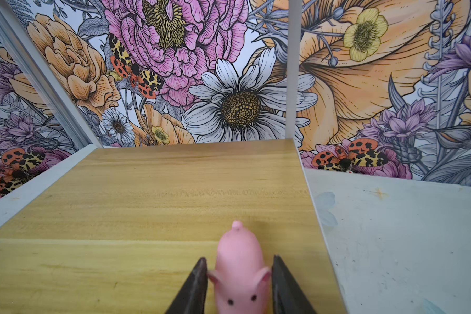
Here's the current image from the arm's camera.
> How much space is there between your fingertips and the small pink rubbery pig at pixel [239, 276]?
about 1.0 centimetres
